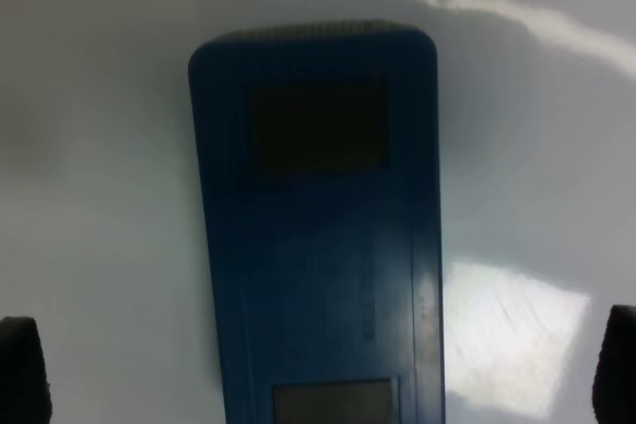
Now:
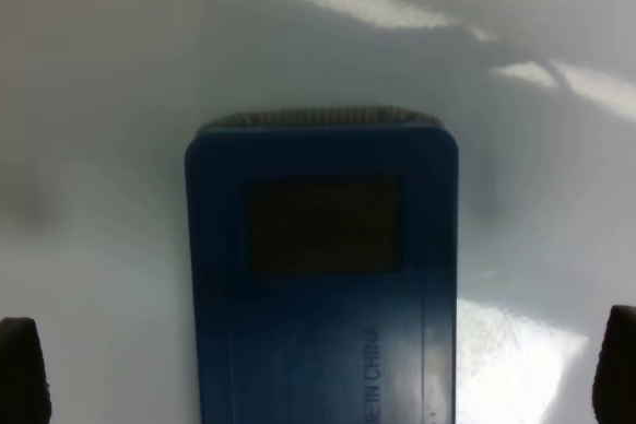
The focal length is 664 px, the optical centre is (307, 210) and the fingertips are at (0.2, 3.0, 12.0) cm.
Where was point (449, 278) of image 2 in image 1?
[432, 182]
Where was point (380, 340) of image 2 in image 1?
[373, 237]
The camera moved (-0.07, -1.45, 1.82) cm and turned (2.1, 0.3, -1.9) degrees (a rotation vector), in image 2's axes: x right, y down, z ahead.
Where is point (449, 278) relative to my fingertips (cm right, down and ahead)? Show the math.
Same point in image 1: (432, 182)
Lens distortion: small
Without the rotation = (432, 182) rotated by (-2.1, -0.3, 1.9) degrees = (429, 210)
Disparity in y = 210 - 278 = -68 px
Pixels from centre = 210 - 210 = 0 px
Depth = (focal length * move down - pixels from centre * move ahead) / disparity = (664 * (-1.45) - 0 * 1.82) / (-68) = (-962.8 - 0) / (-68) = -962.8 / (-68) = 14.2 cm
Right of the camera = (x - centre x) * depth / focal length = (449 - 307) * 14.2 / 664 = 3.0 cm
Down from the camera = (y - centre y) * depth / focal length = (278 - 210) * 14.2 / 664 = 1.5 cm
From the fingertips = (right, down, depth) - fingertips = (3.0, 1.5, 14.2) - (0.2, 3.0, 12.0) = (2.8, -1.5, 2.2) cm
Between the fingers? no
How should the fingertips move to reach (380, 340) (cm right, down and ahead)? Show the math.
Same point in image 1: (373, 237)
Lens distortion: small
Without the rotation = (373, 237) rotated by (-2.1, -0.3, 1.9) degrees = (368, 264)
Disparity in y = 264 - 340 = -76 px
Pixels from centre = 264 - 210 = 54 px
Depth = (focal length * move down - pixels from centre * move ahead) / disparity = (664 * (-1.45) - 54 * 1.82) / (-76) = (-962.8 - 98.28) / (-76) = -1061.08 / (-76) = 14.0 cm
Right of the camera = (x - centre x) * depth / focal length = (380 - 307) * 14.0 / 664 = 1.5 cm
Down from the camera = (y - centre y) * depth / focal length = (340 - 210) * 14.0 / 664 = 2.7 cm
From the fingertips = (right, down, depth) - fingertips = (1.5, 2.7, 14.0) - (0.2, 3.0, 12.0) = (1.3, -0.3, 2.0) cm
Between the fingers? no
